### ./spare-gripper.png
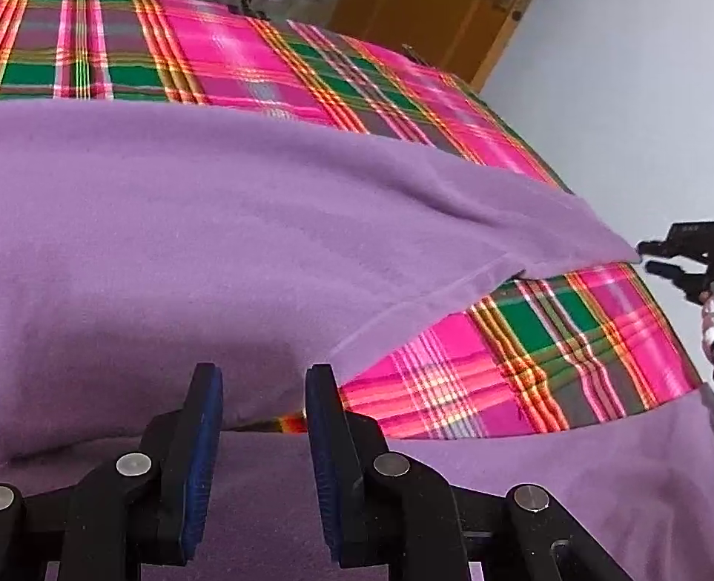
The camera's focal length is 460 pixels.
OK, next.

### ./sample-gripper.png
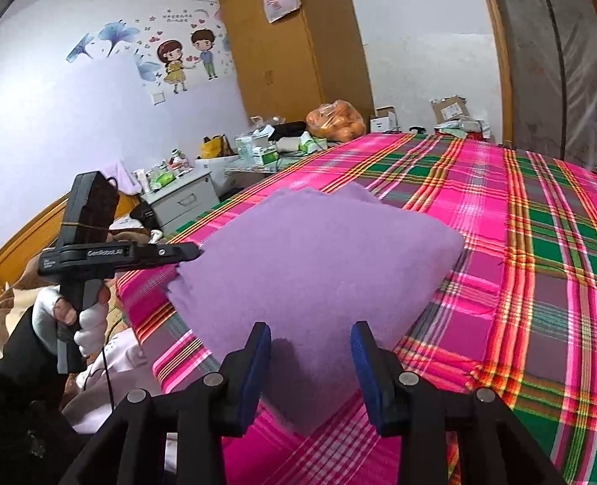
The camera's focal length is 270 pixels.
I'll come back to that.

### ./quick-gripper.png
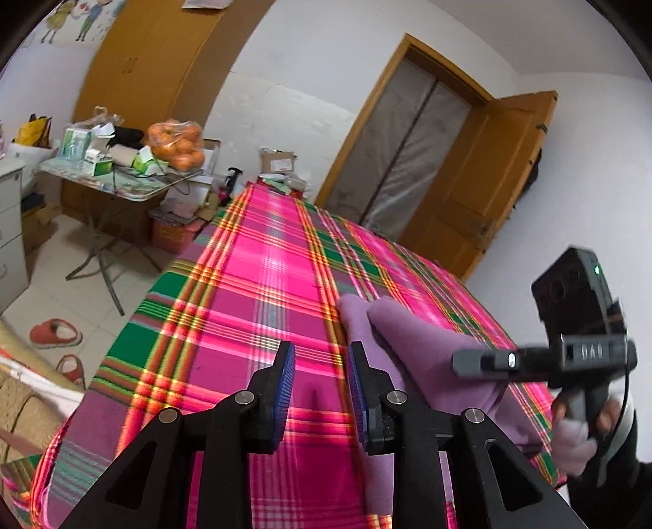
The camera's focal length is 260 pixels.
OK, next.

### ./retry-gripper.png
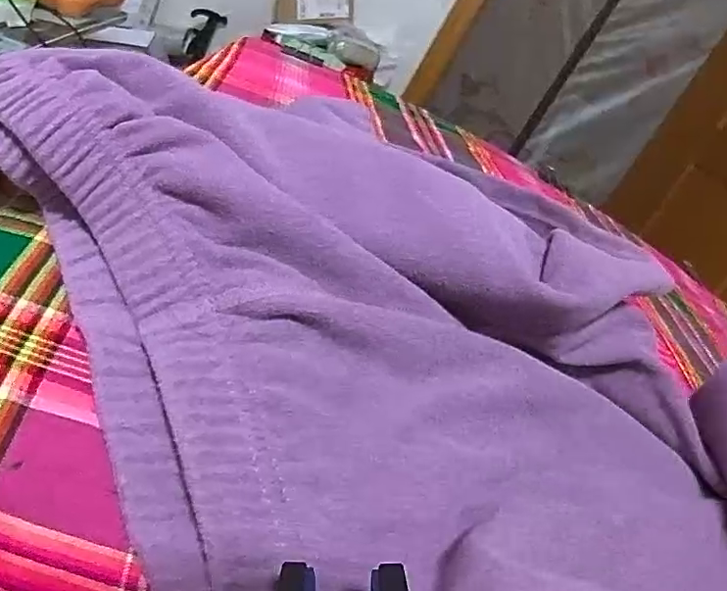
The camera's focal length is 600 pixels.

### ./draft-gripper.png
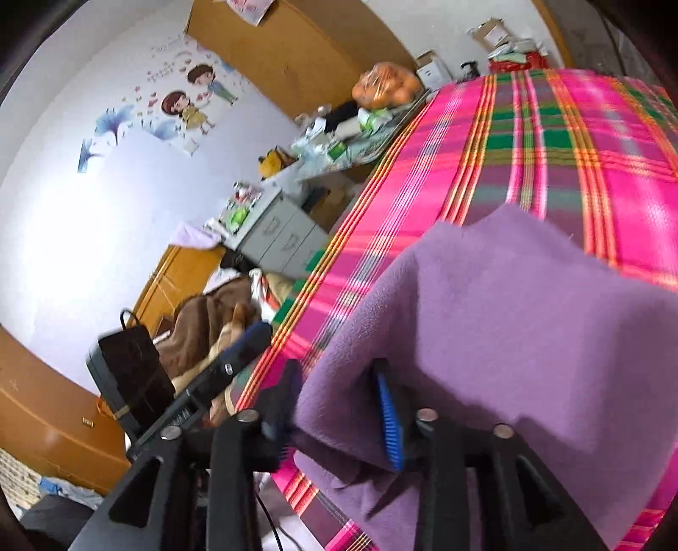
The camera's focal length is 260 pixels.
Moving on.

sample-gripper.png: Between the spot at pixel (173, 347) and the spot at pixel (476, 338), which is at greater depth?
the spot at pixel (173, 347)

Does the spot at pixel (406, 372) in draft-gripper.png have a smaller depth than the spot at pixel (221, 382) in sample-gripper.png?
no

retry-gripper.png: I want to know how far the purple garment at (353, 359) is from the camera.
19.4 centimetres

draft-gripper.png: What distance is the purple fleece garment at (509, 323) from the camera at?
11.9 centimetres

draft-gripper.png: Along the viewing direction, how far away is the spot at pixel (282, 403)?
8.4 centimetres

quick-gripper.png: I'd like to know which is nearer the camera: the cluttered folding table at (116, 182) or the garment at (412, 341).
the garment

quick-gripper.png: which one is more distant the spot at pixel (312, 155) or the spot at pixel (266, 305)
the spot at pixel (312, 155)

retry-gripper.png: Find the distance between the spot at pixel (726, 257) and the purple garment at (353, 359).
138.0 centimetres

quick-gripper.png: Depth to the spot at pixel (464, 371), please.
14.1 centimetres

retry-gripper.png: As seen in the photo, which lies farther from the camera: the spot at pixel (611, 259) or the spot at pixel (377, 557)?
the spot at pixel (611, 259)

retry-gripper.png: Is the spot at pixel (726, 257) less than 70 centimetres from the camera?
no

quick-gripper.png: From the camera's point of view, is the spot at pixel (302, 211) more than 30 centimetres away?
yes

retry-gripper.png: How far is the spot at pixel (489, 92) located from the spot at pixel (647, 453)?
187.5 centimetres

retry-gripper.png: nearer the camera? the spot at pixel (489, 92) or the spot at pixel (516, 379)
the spot at pixel (516, 379)

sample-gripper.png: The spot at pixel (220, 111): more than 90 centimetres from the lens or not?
yes

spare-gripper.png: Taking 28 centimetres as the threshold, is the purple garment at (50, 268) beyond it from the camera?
no

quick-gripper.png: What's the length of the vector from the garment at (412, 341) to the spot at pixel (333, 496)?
14.1 centimetres

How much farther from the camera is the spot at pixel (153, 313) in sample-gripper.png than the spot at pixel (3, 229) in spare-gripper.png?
9.8 centimetres

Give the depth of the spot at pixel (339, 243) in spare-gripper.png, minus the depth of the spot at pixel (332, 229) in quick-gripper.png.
-36.3 centimetres

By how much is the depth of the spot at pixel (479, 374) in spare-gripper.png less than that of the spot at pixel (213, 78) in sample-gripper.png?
143.8 centimetres

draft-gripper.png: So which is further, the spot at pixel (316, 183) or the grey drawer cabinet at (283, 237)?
the spot at pixel (316, 183)

